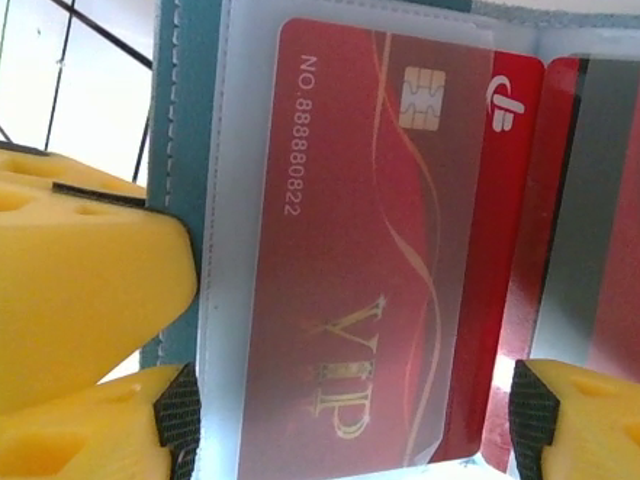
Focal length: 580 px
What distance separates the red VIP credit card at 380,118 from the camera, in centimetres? 10.1 cm
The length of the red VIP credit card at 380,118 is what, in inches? 3.3 in
